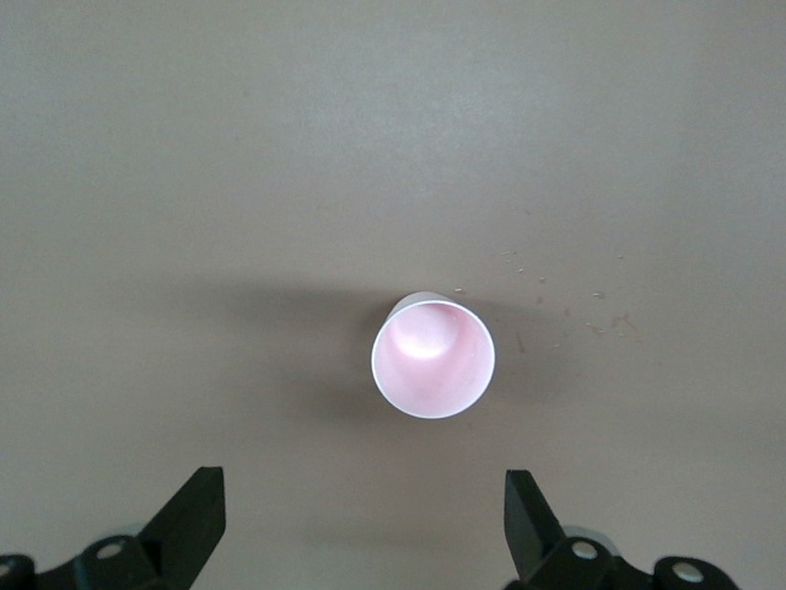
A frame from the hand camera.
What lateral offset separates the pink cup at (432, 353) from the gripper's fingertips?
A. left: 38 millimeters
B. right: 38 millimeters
B. right: 38 millimeters
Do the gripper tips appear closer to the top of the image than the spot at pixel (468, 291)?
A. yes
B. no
B. no
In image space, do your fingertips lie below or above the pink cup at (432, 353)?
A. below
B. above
A. below
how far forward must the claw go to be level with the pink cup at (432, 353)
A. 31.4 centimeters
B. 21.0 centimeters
B. 21.0 centimeters
